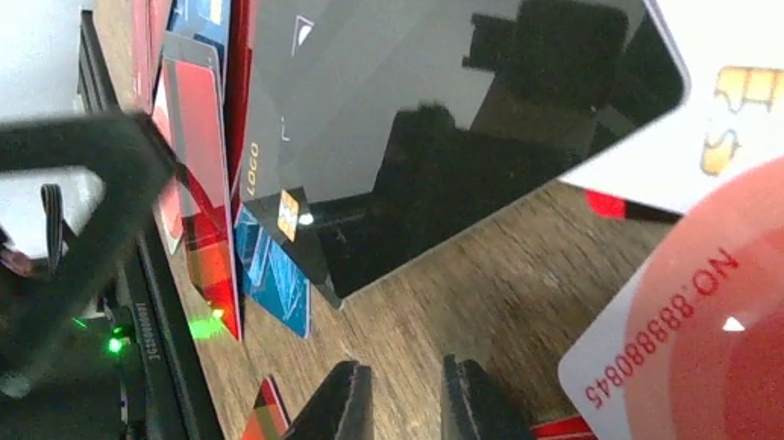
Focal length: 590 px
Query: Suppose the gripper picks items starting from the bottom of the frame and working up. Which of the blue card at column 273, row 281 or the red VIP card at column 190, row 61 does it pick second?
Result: the red VIP card
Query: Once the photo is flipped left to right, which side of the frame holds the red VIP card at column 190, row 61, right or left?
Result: right
